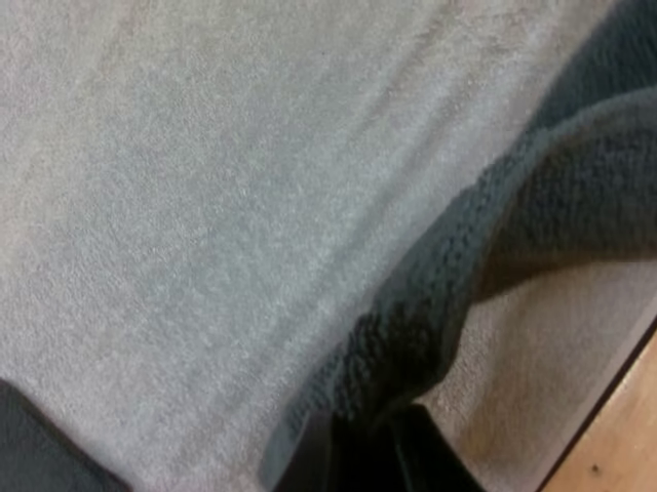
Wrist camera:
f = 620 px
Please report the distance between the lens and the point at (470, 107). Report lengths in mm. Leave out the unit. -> 371
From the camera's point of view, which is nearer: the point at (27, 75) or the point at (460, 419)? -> point at (460, 419)
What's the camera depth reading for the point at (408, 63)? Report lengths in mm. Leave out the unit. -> 380
